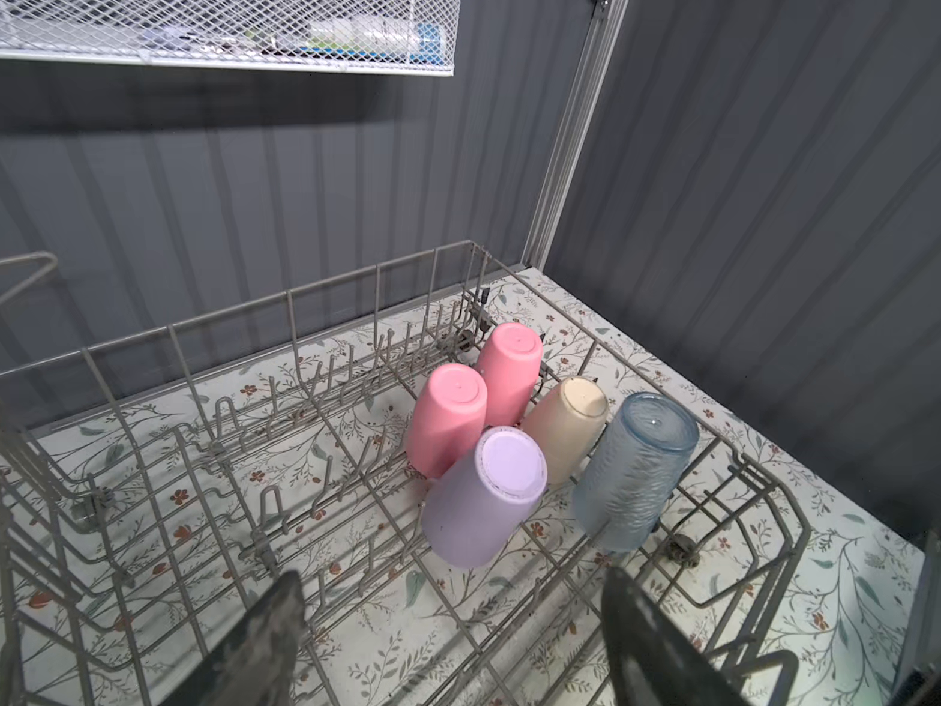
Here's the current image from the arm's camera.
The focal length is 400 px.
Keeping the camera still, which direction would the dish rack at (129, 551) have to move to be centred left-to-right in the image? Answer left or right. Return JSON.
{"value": "right"}
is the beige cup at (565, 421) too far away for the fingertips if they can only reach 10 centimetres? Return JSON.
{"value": true}
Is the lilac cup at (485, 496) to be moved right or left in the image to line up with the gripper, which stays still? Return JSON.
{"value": "left"}
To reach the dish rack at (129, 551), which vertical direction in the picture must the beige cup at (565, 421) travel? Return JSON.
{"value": "down"}
